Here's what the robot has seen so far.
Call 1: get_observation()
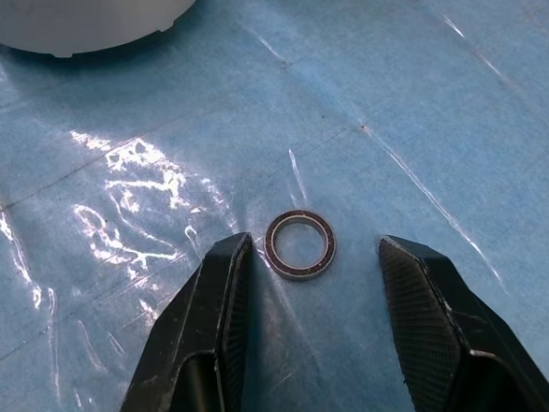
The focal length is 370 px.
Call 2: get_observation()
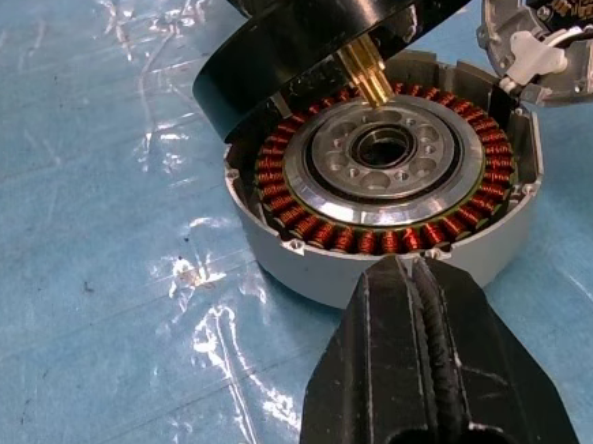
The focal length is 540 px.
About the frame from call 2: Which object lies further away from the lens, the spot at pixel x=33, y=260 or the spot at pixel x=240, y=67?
The spot at pixel x=33, y=260, by depth.
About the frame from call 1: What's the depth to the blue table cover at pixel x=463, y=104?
Its depth is about 13.7cm.
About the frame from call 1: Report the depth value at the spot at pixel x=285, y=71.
Estimated at 13.7cm.
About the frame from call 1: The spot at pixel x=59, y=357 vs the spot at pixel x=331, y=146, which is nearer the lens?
The nearer one is the spot at pixel x=59, y=357.
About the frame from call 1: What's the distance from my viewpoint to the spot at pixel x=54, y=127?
Approximately 12.0cm.
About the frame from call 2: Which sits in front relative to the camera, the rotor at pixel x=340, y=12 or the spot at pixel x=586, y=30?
The rotor at pixel x=340, y=12 is closest.
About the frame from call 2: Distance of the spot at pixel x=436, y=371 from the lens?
I'd say 6.7cm.
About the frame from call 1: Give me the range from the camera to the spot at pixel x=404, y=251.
Its depth is about 9.1cm.
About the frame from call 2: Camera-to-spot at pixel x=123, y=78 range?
The camera is 24.8cm from the spot at pixel x=123, y=78.
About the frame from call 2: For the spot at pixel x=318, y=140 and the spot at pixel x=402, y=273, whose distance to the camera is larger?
The spot at pixel x=318, y=140 sits farther back.
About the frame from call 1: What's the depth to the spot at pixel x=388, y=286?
Depth: 10.0cm.
